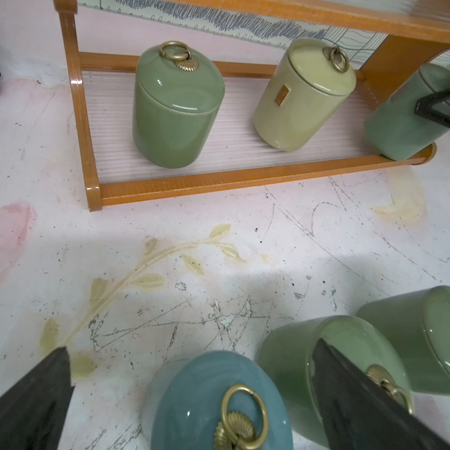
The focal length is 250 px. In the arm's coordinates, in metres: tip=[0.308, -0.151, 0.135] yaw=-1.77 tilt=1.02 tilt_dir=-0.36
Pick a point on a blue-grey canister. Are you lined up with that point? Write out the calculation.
Blue-grey canister: at (213, 393)
Going straight down, the gripper lands at: (154, 369)
Error right in the picture: about 0.020 m
Error up in the picture: about -0.012 m
Picture right, in the arm's axes = (cos(yaw), sin(yaw)) = (cos(-1.77), sin(-1.77)) = (-0.198, -0.980)
Picture up, in the arm's axes = (-sin(yaw), cos(yaw)) = (0.980, -0.198)
Move = error right * picture right + error up * picture up = 0.020 * (-0.198, -0.980) + (-0.012) * (0.980, -0.198) = (-0.016, -0.017) m
Target = tip + move = (0.308, -0.151) + (-0.016, -0.017) = (0.292, -0.168) m
Length of the move = sqrt((-0.016)^2 + (-0.017)^2) = 0.023 m
Lined up (within 0.02 m)? 0.023 >= 0.02, so no
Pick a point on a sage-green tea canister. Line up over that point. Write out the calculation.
Sage-green tea canister: at (395, 120)
Going straight down, the gripper lands at: (154, 369)
Error right in the picture: about 0.280 m
Error up in the picture: about 0.260 m
Picture right, in the arm's axes = (cos(yaw), sin(yaw)) = (cos(-1.77), sin(-1.77)) = (-0.198, -0.980)
Picture up, in the arm's axes = (-sin(yaw), cos(yaw)) = (0.980, -0.198)
Move = error right * picture right + error up * picture up = 0.280 * (-0.198, -0.980) + 0.260 * (0.980, -0.198) = (0.199, -0.326) m
Target = tip + move = (0.308, -0.151) + (0.199, -0.326) = (0.507, -0.477) m
Length of the move = sqrt(0.199^2 + (-0.326)^2) = 0.382 m
Already lined up (within 0.02 m)? 0.382 >= 0.02, so no
